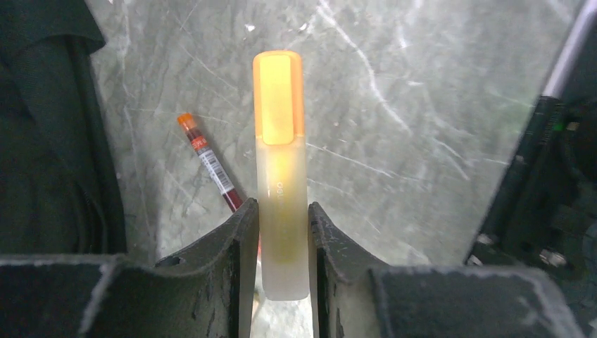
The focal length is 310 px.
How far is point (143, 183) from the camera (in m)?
0.205
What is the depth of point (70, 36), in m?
0.179
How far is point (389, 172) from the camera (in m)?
0.217
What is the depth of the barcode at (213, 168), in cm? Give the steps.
True size ≈ 3.0 cm
Opposite edges: (204, 152), (228, 191)
Size in pixels = √((228 - 204)² + (191 - 152)²) = 46 px
Depth = focal length · true size / size in pixels = 310 · 3.0 / 46 = 20.2 cm
